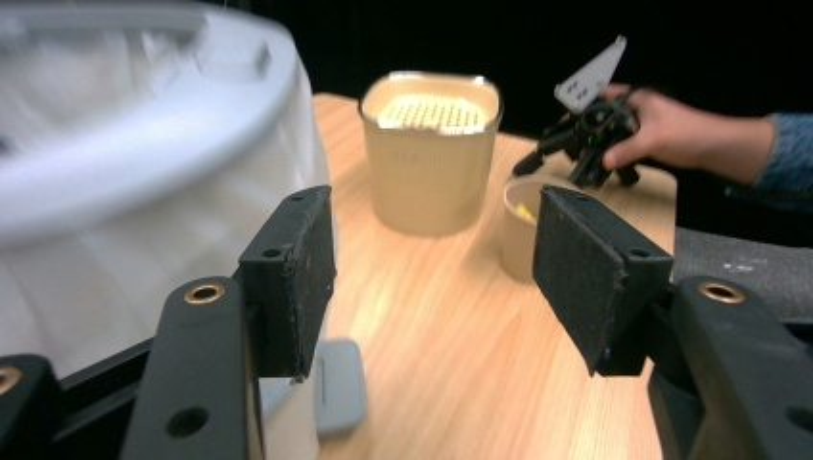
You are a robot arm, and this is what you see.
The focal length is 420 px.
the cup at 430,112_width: 0.122 m
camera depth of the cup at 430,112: 0.465 m
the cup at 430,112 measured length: 0.188 m
